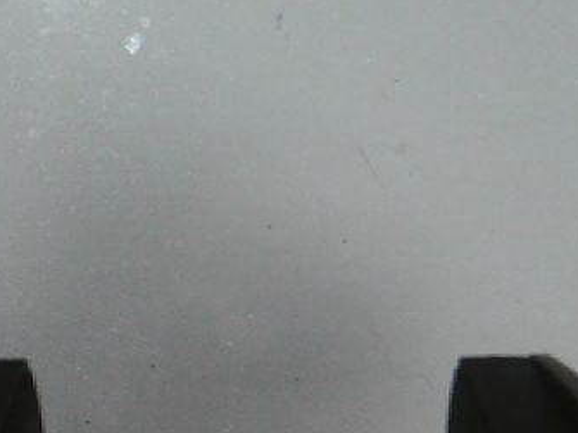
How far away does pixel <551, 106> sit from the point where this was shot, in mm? That's 293 mm.
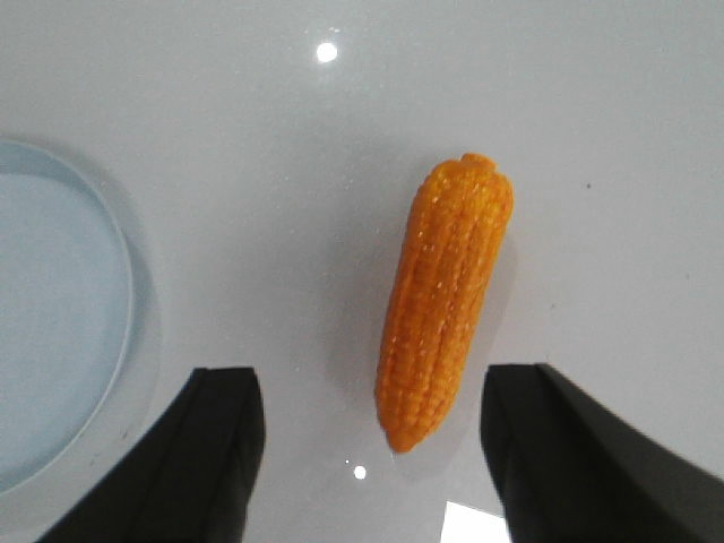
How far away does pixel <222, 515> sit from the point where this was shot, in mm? That's 83 mm.
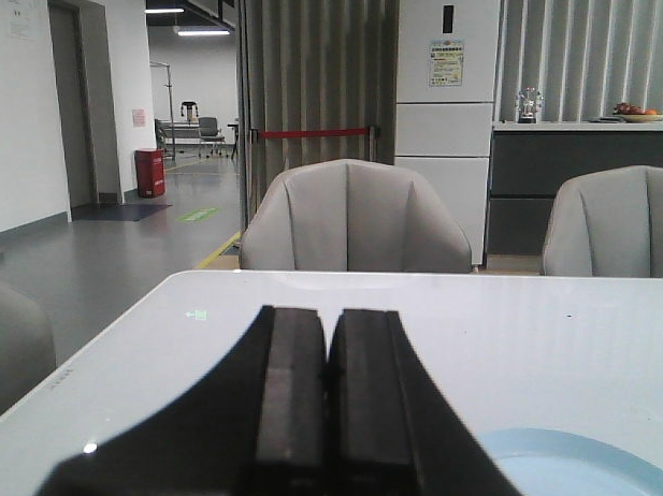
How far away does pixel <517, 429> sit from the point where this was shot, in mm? That's 479 mm.
